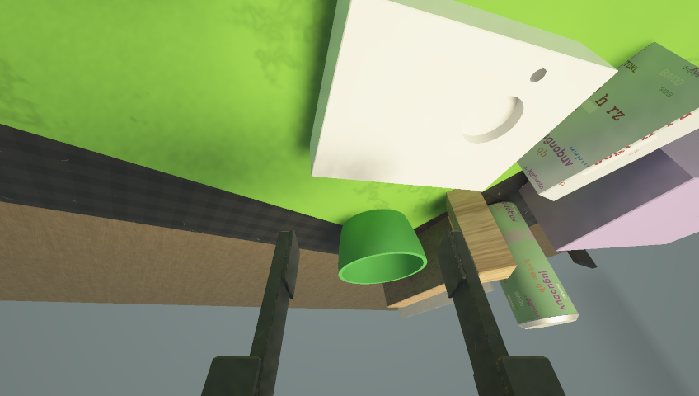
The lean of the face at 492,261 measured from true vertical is 0°.
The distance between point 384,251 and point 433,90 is 16.0 cm.
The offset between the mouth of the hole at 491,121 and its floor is 0.8 cm.
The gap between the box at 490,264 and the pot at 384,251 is 3.9 cm.
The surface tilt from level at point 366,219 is 76°.
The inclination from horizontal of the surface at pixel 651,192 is 90°.
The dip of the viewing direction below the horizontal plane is 35°.
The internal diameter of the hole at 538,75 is 0.8 cm.
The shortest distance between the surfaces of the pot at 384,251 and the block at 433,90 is 7.6 cm.
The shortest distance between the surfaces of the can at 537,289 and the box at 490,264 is 2.1 cm.
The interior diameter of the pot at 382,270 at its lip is 9.4 cm.
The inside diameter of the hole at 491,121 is 3.5 cm.
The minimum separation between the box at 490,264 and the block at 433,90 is 3.9 cm.
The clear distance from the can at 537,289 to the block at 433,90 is 9.8 cm.
